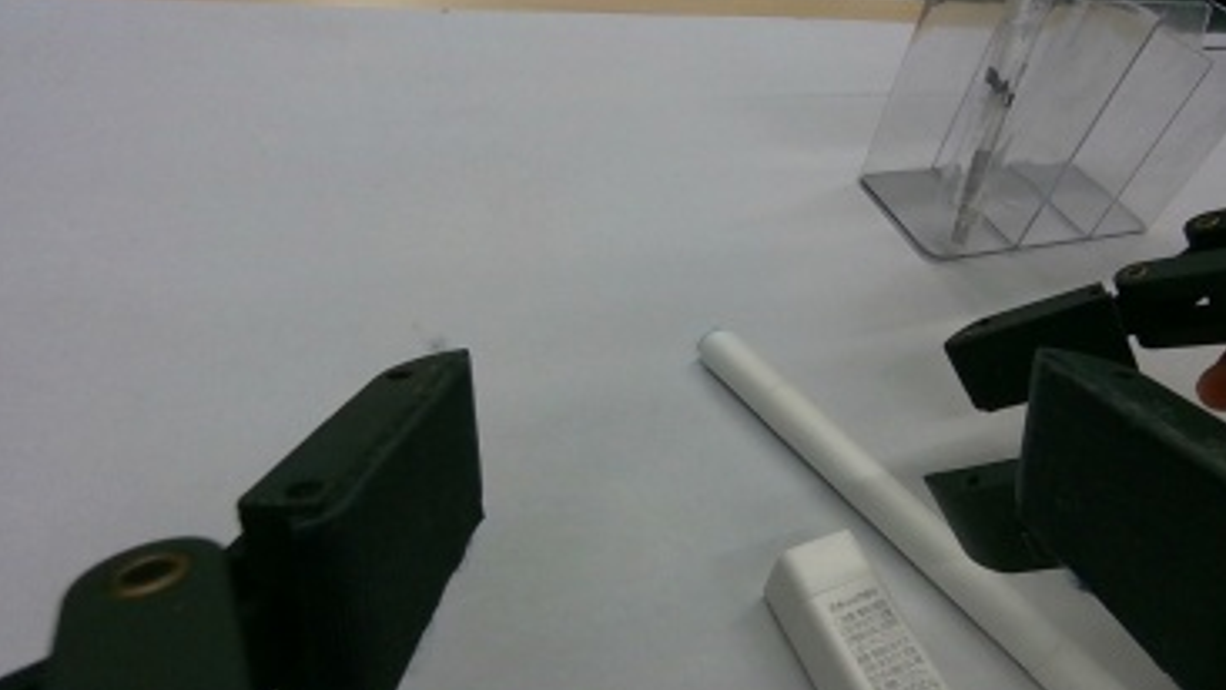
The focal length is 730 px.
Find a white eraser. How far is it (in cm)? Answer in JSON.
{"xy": [879, 681], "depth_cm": 14.0}
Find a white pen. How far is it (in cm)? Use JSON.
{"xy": [1026, 1], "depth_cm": 21.8}
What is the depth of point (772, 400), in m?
0.20
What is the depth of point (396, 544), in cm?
7.3
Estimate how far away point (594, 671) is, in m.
0.15
